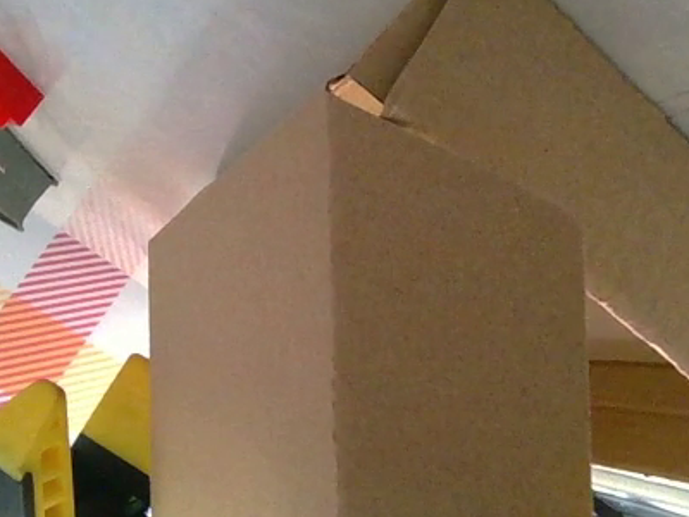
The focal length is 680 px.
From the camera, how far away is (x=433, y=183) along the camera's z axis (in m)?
0.099

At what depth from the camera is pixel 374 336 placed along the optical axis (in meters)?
0.089

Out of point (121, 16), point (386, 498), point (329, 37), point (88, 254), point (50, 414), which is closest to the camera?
point (386, 498)

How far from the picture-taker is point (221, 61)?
0.682 feet

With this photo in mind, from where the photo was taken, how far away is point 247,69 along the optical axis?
20.5 centimetres

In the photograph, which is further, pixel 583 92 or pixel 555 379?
pixel 583 92

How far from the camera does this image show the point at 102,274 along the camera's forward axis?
70.7 cm

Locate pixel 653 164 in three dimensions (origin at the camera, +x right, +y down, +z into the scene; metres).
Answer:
(0.058, -0.017, 0.132)

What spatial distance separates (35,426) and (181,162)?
129 millimetres

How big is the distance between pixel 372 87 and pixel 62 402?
0.216 metres

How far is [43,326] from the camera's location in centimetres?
67.7

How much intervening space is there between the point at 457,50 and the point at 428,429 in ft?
0.202

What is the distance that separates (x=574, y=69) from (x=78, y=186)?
0.392 metres

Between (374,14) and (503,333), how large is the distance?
88mm

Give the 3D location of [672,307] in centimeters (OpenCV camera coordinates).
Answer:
(6.1, 0.9, 12.8)

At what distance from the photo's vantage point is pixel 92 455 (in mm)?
330

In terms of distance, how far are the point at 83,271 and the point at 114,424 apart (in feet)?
1.356

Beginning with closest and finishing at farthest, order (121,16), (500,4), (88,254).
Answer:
(500,4)
(121,16)
(88,254)

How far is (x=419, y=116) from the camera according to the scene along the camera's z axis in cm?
10.8

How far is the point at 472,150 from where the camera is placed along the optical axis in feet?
0.365

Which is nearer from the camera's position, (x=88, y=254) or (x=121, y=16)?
(x=121, y=16)

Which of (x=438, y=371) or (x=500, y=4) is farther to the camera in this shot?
(x=500, y=4)

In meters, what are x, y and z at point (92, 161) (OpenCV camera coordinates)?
(-0.142, -0.055, 0.378)
